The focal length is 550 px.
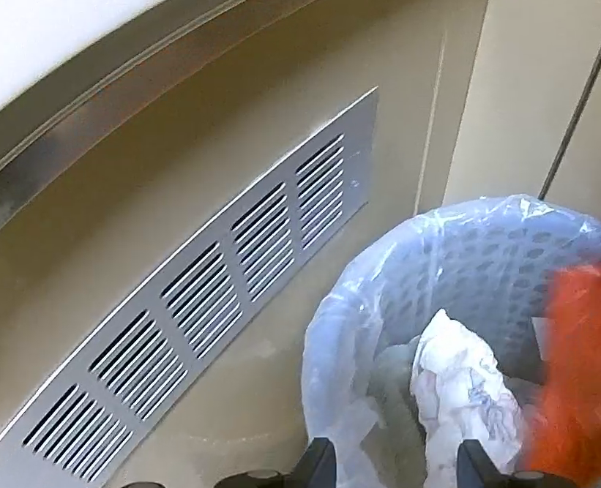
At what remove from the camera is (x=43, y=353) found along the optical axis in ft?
0.527

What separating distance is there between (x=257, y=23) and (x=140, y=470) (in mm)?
207

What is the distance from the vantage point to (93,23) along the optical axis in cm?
9.5

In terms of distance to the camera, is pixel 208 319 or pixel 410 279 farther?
pixel 410 279

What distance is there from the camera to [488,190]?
14.59 inches

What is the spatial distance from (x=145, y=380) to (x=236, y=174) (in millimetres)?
92

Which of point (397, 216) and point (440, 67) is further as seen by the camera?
point (397, 216)

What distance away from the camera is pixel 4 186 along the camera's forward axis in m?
0.120

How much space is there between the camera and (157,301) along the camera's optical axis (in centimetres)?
20.0

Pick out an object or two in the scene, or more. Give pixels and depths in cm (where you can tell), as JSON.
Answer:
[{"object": "orange bag", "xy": [596, 383]}, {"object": "basket", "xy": [340, 309], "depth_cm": 29.3}, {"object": "white paper", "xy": [457, 383]}]

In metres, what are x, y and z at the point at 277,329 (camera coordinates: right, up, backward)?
(-0.013, -0.045, -0.292)

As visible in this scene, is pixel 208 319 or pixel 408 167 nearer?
pixel 208 319

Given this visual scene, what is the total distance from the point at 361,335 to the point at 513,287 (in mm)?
126

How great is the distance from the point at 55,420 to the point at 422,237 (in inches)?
8.79

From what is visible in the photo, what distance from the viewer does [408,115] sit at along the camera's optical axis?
0.281m

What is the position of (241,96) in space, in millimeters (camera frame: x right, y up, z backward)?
(-21, 49, -178)

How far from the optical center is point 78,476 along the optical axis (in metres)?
0.205

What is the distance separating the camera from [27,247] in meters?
0.136
